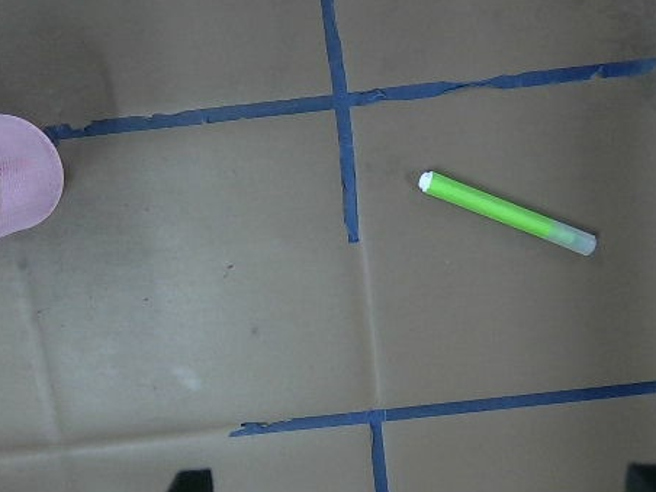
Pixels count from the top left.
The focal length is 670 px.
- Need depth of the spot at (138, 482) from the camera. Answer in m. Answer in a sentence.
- In camera coordinates, the spot at (138, 482) has a depth of 0.539 m.
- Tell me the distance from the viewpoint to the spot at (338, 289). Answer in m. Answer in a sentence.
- Seen from the camera, the spot at (338, 289) lies at a depth of 0.495 m.
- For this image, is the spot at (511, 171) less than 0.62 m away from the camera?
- Yes.
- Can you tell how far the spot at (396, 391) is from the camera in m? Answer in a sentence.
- In camera coordinates, the spot at (396, 391) has a depth of 0.511 m.
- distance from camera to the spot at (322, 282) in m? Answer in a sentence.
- In this image, the depth of the spot at (322, 282) is roughly 0.494 m.
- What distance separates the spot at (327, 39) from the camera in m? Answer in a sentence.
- The spot at (327, 39) lies at roughly 0.456 m from the camera.
